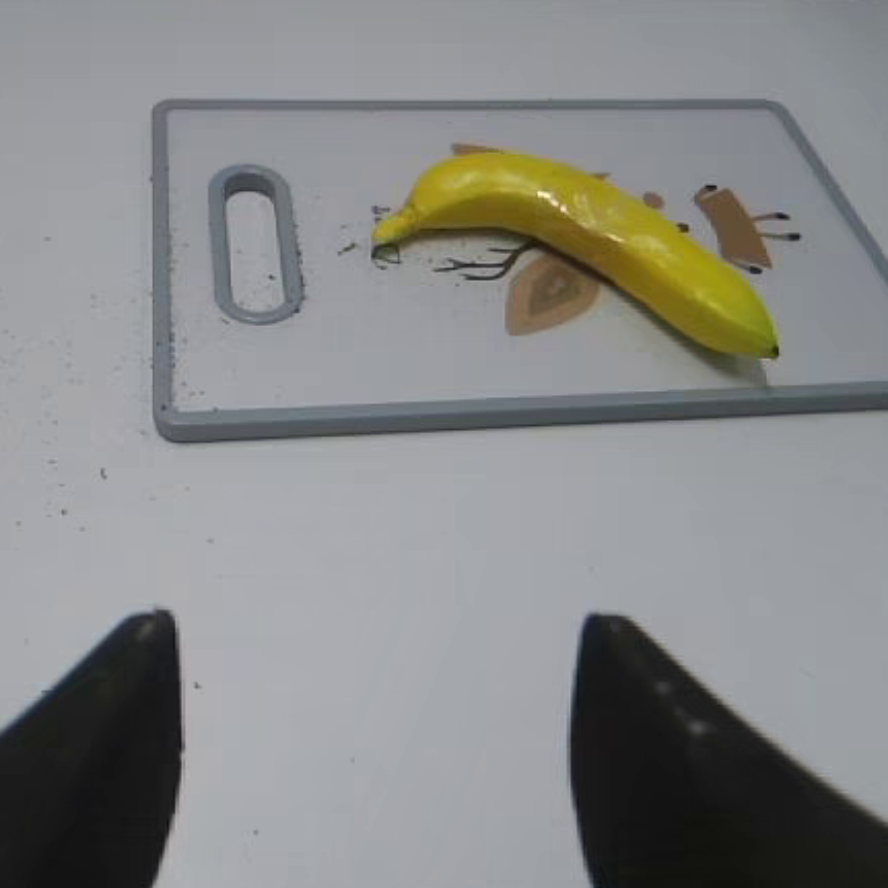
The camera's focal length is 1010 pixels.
### Do you know how far the fingertips are from the board near (192, 266)?
0.384 m.

